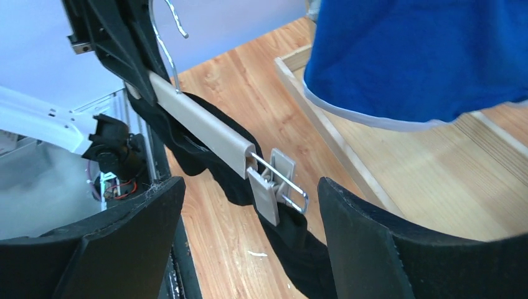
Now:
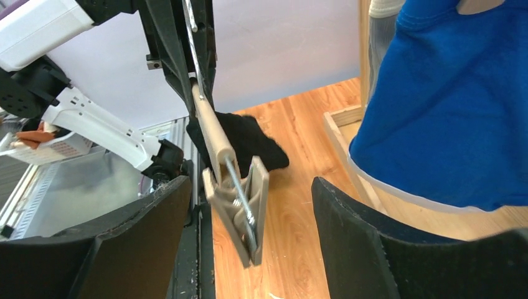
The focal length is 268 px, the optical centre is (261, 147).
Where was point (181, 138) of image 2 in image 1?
[124, 112]
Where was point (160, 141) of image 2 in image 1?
[95, 117]
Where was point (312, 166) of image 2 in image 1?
[271, 117]
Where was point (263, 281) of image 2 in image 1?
[240, 241]
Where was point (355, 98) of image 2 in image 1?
[304, 38]
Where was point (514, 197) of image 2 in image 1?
[474, 102]
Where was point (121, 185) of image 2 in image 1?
[66, 175]
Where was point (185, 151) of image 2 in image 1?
[131, 125]
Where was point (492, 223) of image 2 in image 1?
[445, 140]
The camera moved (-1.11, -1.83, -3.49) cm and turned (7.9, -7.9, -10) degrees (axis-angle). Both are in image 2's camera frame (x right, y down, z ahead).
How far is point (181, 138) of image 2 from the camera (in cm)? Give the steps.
Same point in image 1: (124, 112)
Lens distortion: small
Corrected for the turn = (124, 112) rotated by (-7.9, 7.9, 10) degrees = (173, 131)
Parallax in x = 173 - 181 = -8 px, too small to triangulate
Depth by eye ≈ 80.5 cm
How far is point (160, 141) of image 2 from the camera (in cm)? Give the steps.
Same point in image 1: (95, 117)
Lens distortion: small
Corrected for the turn = (95, 117) rotated by (-7.9, 7.9, 10) degrees = (148, 132)
Parallax in x = 148 - 160 = -12 px
Pixels from centre = 148 - 261 = -113 px
Depth = (focal length × move right - pixels from centre × move ahead) / parallax = (268 × (-1.11) - (-113) × (-3.49)) / (-12) = (-297.48 - 394.37) / (-12) = -691.85 / (-12) = 57.7 cm
